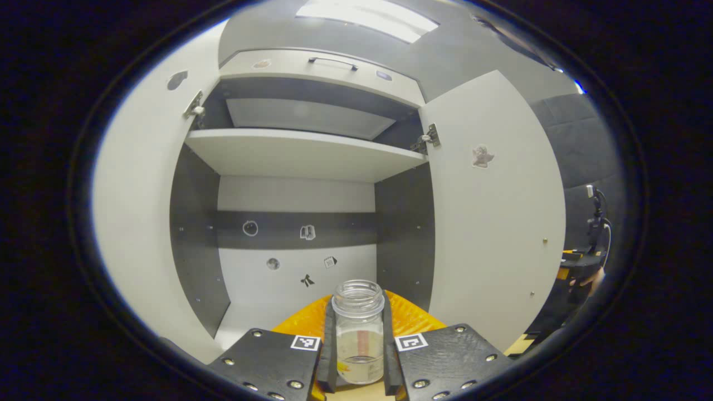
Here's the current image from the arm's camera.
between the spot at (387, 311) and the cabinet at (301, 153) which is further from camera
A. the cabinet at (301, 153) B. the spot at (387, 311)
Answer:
A
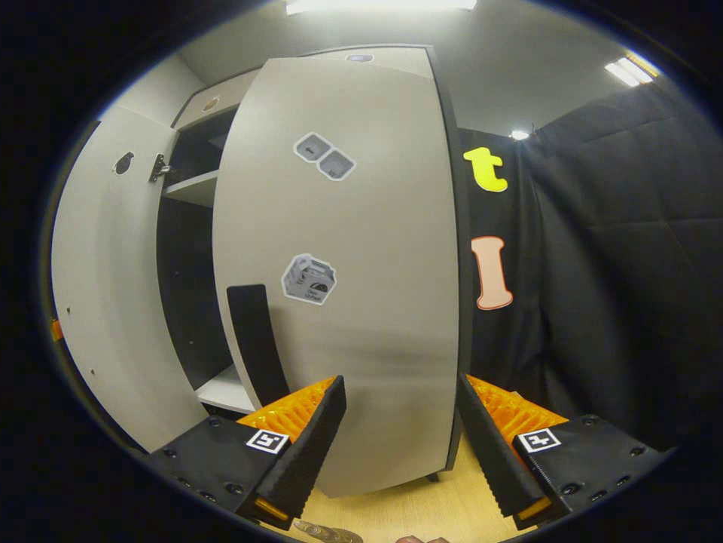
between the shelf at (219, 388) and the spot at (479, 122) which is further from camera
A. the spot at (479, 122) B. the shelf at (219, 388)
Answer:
A
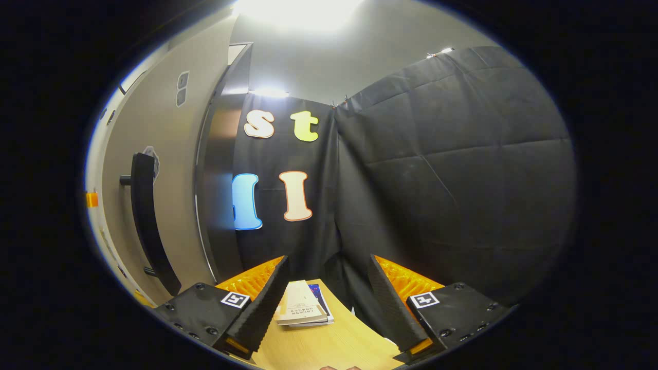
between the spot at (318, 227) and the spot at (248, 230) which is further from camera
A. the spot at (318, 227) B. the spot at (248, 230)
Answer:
A
